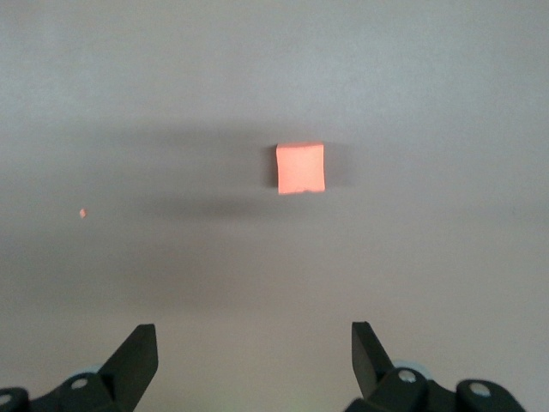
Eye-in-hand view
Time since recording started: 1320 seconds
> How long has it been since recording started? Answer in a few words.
1320 seconds
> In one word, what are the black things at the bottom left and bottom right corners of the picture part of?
gripper
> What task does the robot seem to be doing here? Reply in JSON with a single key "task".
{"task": "reaching for an object on a flat surface, probably to pick it up"}
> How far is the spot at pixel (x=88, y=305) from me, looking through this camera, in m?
Roughly 0.582 metres
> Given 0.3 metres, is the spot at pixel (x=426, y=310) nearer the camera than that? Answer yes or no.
No
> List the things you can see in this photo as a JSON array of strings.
["orange block", "small orange speck", "black gripper fingers", "grey surface"]
